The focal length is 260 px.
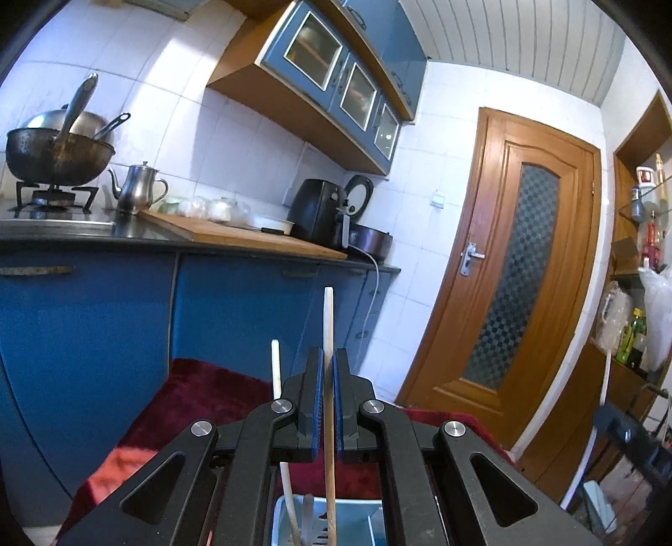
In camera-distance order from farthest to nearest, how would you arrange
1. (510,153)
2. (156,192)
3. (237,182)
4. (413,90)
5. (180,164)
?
1. (413,90)
2. (510,153)
3. (237,182)
4. (180,164)
5. (156,192)

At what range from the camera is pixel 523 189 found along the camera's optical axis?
3.495ft

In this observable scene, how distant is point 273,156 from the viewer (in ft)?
3.588

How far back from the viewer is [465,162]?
123.4 cm

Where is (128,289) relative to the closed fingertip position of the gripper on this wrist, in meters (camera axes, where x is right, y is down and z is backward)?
(-0.337, -0.032, -0.207)

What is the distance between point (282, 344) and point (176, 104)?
925mm

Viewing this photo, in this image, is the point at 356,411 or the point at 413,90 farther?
the point at 413,90

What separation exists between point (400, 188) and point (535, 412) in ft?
5.211

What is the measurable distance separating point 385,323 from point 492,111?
1.523 m

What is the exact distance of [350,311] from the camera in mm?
1128

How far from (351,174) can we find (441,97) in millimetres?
846

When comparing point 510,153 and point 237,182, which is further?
point 510,153

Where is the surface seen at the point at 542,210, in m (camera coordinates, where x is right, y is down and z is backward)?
(1.161, -0.421, -1.021)

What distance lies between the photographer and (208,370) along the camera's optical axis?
381 mm

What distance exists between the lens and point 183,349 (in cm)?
47.4

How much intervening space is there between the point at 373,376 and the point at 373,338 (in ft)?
0.817

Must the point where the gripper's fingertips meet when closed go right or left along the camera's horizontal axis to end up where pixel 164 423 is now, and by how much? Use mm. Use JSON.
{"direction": "left", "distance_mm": 203}

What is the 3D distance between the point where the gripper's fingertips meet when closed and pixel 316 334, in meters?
0.834

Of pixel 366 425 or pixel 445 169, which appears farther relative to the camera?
pixel 445 169

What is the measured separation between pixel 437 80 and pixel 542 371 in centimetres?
194.9

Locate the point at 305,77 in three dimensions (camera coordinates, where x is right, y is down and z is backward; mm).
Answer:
(-87, -727, -679)

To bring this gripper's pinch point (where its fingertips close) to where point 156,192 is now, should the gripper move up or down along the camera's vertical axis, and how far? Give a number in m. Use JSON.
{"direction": "up", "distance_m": 0.339}

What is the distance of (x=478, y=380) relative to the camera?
1237mm

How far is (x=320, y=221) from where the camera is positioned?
3.477 feet

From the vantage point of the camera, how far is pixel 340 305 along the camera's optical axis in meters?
1.034

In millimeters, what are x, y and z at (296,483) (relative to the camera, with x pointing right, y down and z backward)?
(-38, 224, -233)

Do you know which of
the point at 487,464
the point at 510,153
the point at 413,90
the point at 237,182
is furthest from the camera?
the point at 413,90
